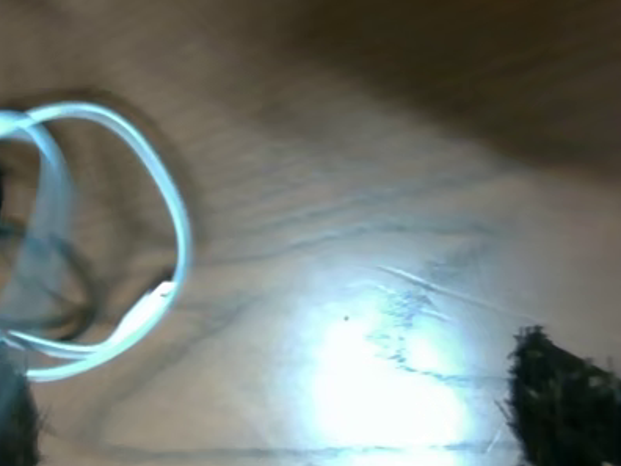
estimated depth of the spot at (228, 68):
16 centimetres
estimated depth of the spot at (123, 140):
18 centimetres
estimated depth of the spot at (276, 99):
16 centimetres
